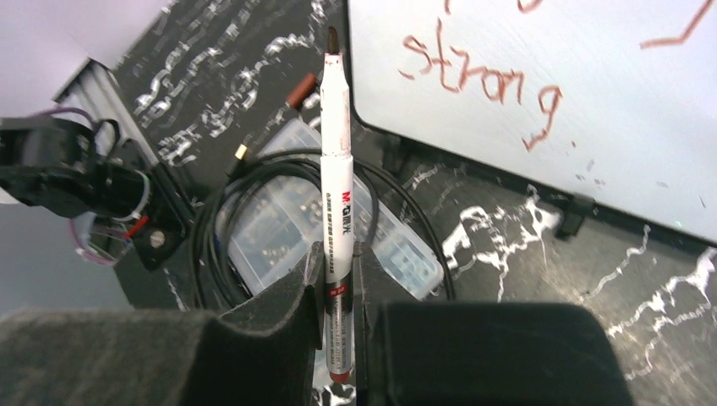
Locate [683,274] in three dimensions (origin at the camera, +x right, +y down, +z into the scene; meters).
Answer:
(0.218, 0.045, 0.243)

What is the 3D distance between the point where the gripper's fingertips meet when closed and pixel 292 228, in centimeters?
17.7

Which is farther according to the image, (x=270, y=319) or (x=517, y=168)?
(x=517, y=168)

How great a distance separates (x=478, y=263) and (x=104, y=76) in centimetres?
63.3

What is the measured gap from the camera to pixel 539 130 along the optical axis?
9.67 inches

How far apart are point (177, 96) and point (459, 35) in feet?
1.329

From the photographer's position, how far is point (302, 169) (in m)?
0.308

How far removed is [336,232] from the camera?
0.119 metres

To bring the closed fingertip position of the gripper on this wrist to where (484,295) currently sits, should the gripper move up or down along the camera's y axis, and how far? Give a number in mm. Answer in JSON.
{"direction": "down", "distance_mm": 52}

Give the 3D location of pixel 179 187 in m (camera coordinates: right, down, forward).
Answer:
(-0.219, -0.024, 0.446)

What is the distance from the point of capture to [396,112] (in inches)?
12.09

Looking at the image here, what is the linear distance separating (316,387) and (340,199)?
256 mm

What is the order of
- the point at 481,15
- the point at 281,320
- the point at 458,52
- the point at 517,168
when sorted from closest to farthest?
the point at 281,320 < the point at 481,15 < the point at 458,52 < the point at 517,168

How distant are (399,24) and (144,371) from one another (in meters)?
0.274

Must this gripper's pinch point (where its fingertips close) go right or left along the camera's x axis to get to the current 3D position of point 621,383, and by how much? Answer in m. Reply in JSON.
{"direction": "right", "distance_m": 0.029}

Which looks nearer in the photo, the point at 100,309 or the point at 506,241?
the point at 506,241

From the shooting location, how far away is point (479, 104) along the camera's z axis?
0.260m

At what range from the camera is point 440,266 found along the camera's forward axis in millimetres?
269

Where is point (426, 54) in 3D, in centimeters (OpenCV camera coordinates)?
(4.8, -10.9, 26.1)

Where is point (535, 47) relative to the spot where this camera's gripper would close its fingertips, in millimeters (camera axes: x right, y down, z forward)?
(113, -113, 68)

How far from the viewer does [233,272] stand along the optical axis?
326 mm

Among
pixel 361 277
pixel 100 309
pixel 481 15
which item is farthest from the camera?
pixel 100 309

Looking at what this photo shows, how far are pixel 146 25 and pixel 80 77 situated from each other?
149 mm

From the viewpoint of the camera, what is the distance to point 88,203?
14.69 inches

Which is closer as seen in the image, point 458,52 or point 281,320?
point 281,320

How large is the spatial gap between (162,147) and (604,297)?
0.504m

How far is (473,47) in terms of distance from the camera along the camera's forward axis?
0.782ft
